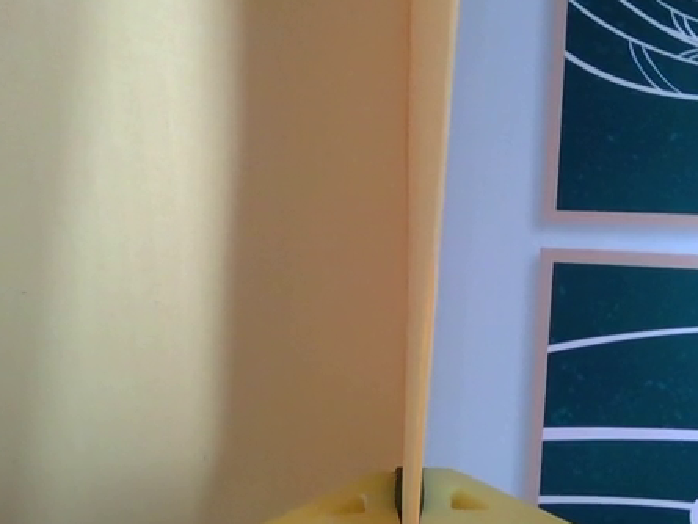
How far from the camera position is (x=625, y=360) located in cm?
48.4

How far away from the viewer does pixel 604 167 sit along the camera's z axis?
495mm

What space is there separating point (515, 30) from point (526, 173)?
0.402 ft

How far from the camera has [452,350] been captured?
527mm

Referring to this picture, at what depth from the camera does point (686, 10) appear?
0.481 m

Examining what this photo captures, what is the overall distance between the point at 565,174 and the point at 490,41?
132 millimetres

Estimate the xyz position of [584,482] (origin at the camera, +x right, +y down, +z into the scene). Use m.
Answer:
(0.194, 0.181, 0.490)

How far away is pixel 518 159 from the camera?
0.516 m

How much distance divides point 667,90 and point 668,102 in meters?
0.010

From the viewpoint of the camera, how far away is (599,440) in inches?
19.19

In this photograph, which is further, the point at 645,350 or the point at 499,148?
the point at 499,148

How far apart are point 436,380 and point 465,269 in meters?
0.099

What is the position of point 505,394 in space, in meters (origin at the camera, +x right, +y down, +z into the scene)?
(0.133, 0.112, 0.512)

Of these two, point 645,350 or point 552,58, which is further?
point 552,58

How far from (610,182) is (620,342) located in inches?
5.15

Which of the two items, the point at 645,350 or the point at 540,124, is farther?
the point at 540,124

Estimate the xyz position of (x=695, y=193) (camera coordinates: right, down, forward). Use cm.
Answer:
(27.6, -5.5, 47.3)

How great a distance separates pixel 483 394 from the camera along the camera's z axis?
1.697 feet

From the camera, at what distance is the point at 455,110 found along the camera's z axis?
0.533 m

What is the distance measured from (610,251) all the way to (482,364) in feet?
0.464

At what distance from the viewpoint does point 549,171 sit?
1.667ft
